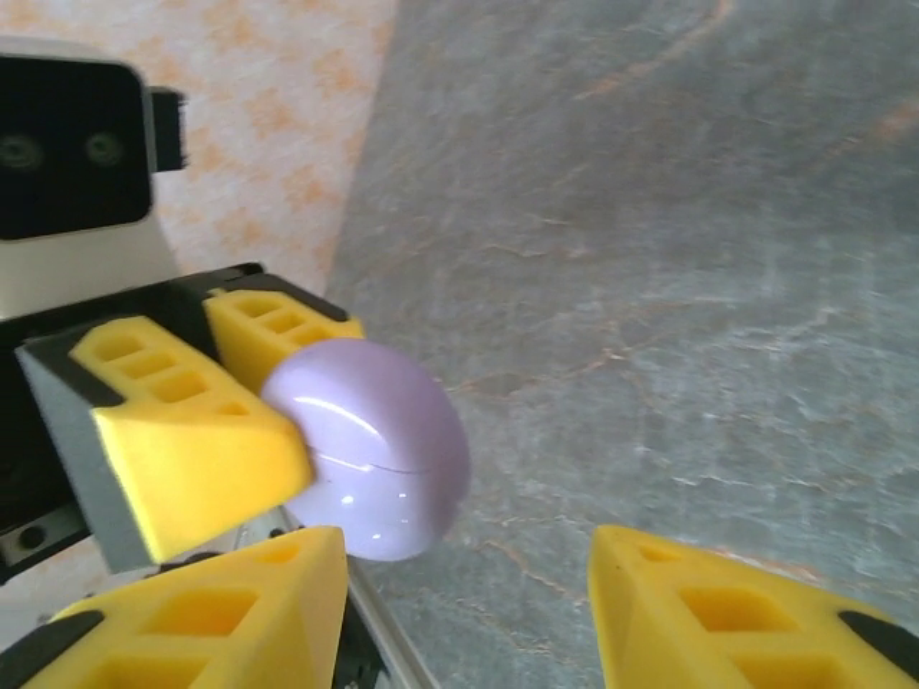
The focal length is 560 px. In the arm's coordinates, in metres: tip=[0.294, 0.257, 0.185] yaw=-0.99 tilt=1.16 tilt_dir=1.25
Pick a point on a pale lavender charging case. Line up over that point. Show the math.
Pale lavender charging case: pixel (381, 429)
Spot straight below the gripper: (883, 546)
Error right in the image: about -0.010 m
Error up in the image: about 0.021 m
Image right, in the arm's axes = (cos(yaw), sin(yaw)) = (cos(-0.99), sin(-0.99)) = (0.549, -0.836)
Image up, in the arm's axes = (-sin(yaw), cos(yaw)) = (0.836, 0.549)
Move = error right * image right + error up * image up = -0.010 * (0.549, -0.836) + 0.021 * (0.836, 0.549) = (0.012, 0.020) m
New position = tip + move = (0.294, 0.257) + (0.012, 0.020) = (0.306, 0.277) m
Length of the move = sqrt(0.012^2 + 0.020^2) = 0.023 m
Lined up before moving (within 0.02 m)? 0.023 >= 0.02, so no
